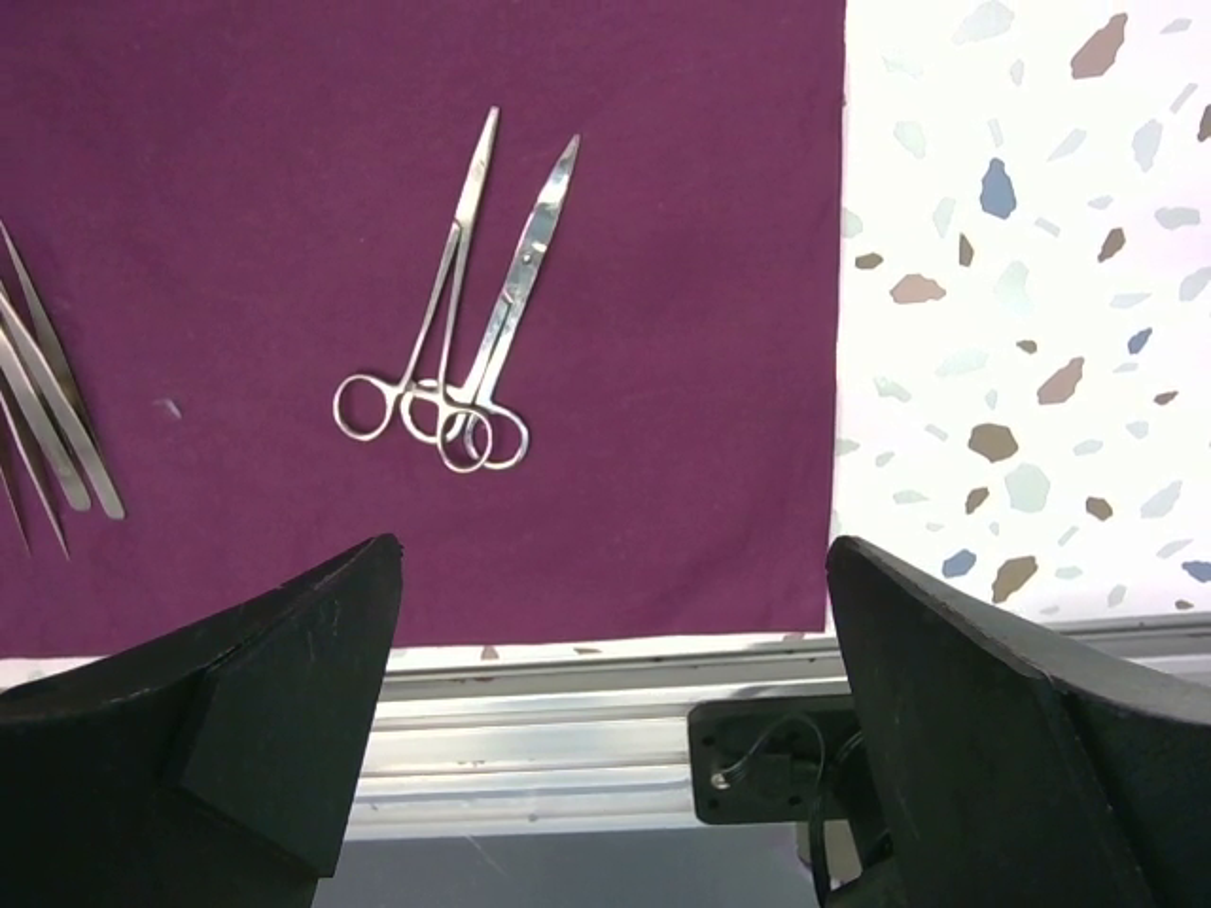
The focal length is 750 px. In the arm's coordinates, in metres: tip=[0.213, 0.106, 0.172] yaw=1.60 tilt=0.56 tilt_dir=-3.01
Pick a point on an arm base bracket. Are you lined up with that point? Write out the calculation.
Arm base bracket: at (757, 759)
Spot straight below the gripper: (642, 384)
Gap right in the image ~ 0.058 m
Gap up in the image ~ -0.186 m
Image right, in the arm's axes = (cos(yaw), sin(yaw)) = (cos(1.60), sin(1.60)) = (-0.029, 1.000)
Image up, in the arm's axes = (-sin(yaw), cos(yaw)) = (-1.000, -0.029)
Move = gap right * image right + gap up * image up = 0.058 * (-0.029, 1.000) + (-0.186) * (-1.000, -0.029) = (0.184, 0.063) m
Goal = tip + move = (0.213, 0.106) + (0.184, 0.063) = (0.397, 0.169) m
Length of the move = sqrt(0.184**2 + 0.063**2) = 0.194 m
Lined up (within 0.02 m)? 0.194 >= 0.02, so no
